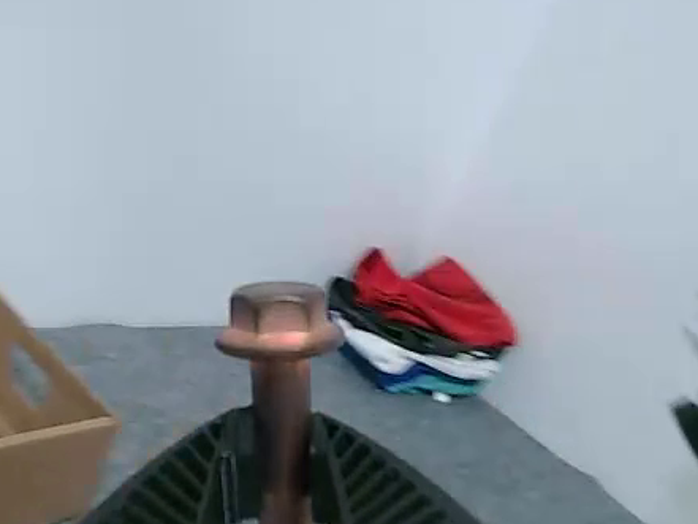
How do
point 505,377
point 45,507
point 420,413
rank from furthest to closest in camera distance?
point 505,377 > point 420,413 > point 45,507

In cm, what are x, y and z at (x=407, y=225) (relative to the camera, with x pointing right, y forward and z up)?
(7.0, 86.5, 4.3)

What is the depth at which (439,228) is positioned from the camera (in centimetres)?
90.1

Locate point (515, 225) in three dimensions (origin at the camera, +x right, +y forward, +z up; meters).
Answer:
(0.190, 0.830, 0.041)

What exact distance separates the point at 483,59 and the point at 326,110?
22.6 cm

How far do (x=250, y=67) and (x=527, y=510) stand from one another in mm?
454

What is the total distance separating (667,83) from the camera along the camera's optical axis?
0.719 metres

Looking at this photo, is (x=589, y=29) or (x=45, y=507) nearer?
(x=45, y=507)

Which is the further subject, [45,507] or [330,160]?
[330,160]

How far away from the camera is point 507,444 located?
0.745m

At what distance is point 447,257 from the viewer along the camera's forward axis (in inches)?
35.14

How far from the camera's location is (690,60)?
705mm

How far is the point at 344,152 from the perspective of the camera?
0.738 m

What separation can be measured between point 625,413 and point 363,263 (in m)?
0.323

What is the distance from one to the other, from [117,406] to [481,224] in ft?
1.642

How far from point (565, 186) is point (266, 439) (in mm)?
724

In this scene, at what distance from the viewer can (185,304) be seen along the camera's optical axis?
0.683m

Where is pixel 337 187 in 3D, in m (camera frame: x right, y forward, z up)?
(-0.012, 0.754, 0.078)

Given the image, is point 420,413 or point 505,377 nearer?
point 420,413

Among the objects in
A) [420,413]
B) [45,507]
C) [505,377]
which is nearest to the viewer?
[45,507]

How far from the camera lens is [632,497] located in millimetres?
726

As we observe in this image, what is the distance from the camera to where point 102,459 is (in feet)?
1.275

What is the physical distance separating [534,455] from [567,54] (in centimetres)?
42.8
